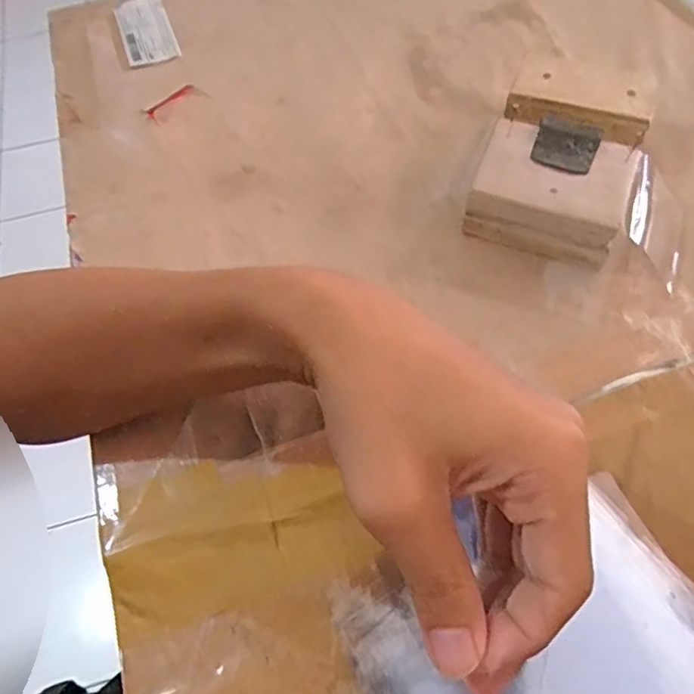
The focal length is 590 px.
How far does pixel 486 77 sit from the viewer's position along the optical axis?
0.431 metres

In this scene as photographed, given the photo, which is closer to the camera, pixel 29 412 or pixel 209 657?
pixel 209 657

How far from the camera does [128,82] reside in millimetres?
455

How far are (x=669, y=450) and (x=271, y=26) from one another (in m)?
0.469

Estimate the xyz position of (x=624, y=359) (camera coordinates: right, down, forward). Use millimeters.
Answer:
(135, 6, 289)

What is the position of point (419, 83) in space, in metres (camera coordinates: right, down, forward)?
(0.053, -0.193, 0.434)

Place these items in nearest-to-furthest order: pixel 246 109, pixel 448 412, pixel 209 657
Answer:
pixel 448 412 → pixel 209 657 → pixel 246 109

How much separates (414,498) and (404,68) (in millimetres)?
376

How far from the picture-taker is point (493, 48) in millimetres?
449

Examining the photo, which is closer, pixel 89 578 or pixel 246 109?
pixel 246 109

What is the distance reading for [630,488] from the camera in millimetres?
262

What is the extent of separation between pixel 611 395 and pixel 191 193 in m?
0.282

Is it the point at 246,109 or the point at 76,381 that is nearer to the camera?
the point at 76,381

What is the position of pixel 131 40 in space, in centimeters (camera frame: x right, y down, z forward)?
(-18.0, -25.5, 49.5)

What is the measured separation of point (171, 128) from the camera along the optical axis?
416 millimetres

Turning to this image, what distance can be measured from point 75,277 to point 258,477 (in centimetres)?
12.0

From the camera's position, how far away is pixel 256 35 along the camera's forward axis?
1.694 feet

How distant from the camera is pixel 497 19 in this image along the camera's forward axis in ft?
1.552

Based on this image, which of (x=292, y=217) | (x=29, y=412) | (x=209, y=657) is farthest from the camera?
(x=292, y=217)

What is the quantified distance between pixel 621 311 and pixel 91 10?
518 mm

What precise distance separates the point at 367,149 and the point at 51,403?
258 millimetres

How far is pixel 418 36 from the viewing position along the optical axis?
470 millimetres

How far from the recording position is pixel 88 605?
1.800 ft
